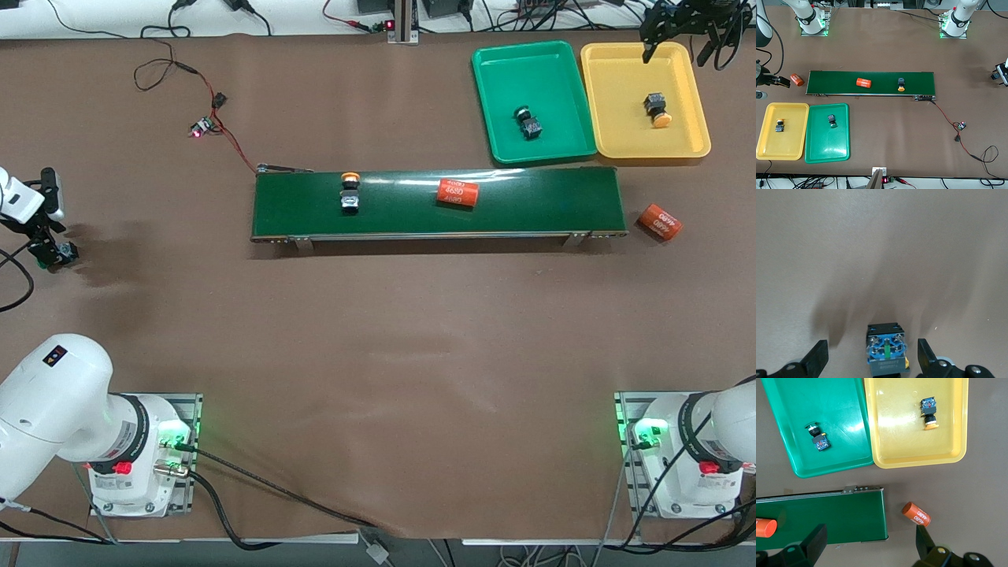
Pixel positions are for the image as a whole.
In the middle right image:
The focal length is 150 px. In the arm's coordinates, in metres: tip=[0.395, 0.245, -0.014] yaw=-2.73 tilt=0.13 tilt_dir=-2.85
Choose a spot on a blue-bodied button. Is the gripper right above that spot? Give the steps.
Blue-bodied button: at (886, 350)
Where the gripper would land: (873, 342)
Error right in the image ~ 0.009 m
Error up in the image ~ 0.007 m (measured parallel to the ground, though from here the point appears below the landing spot)
Image right, in the arm's axes = (cos(yaw), sin(yaw)) = (cos(-2.73), sin(-2.73)) = (-0.916, -0.400)
Image up, in the arm's axes = (-sin(yaw), cos(yaw)) = (0.400, -0.916)
Move = error right * image right + error up * image up = 0.009 * (-0.916, -0.400) + 0.007 * (0.400, -0.916) = (-0.005, -0.010) m
Goal = tip + move = (0.395, 0.245) + (-0.005, -0.010) = (0.390, 0.235) m
Distance to move = sqrt((-0.005)**2 + (-0.010)**2) = 0.011 m
Lined up (within 0.02 m)? 0.011 < 0.02, so yes
